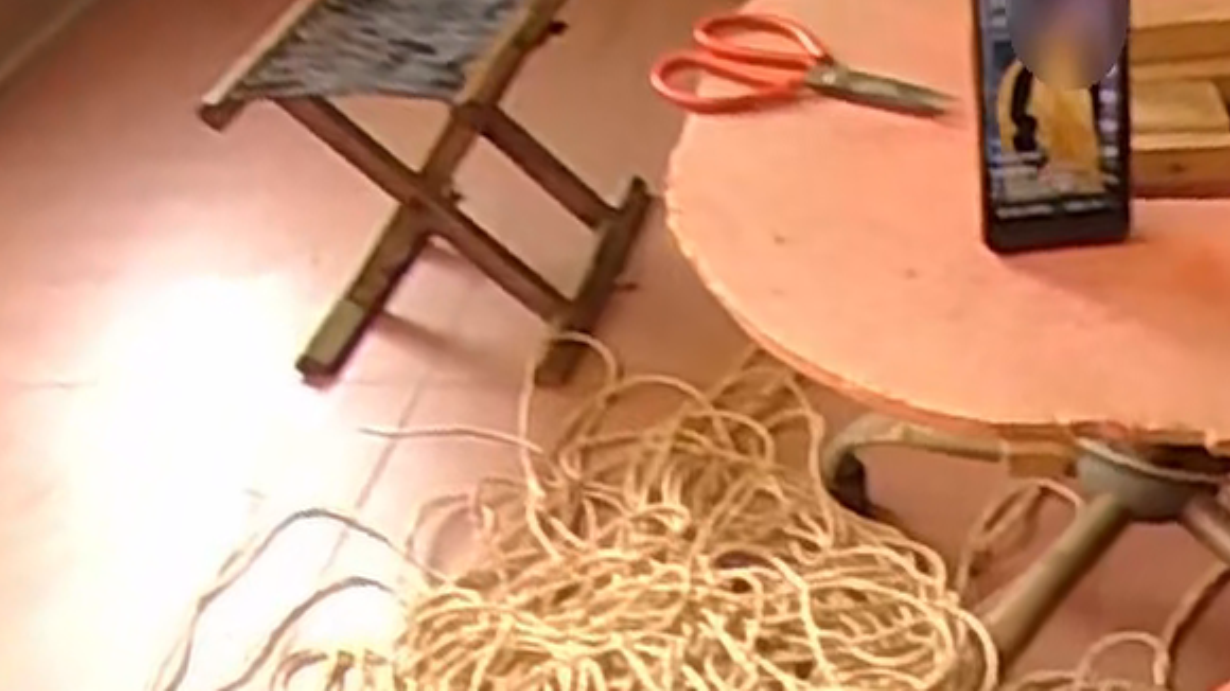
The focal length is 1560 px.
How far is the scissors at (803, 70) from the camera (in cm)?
92.9
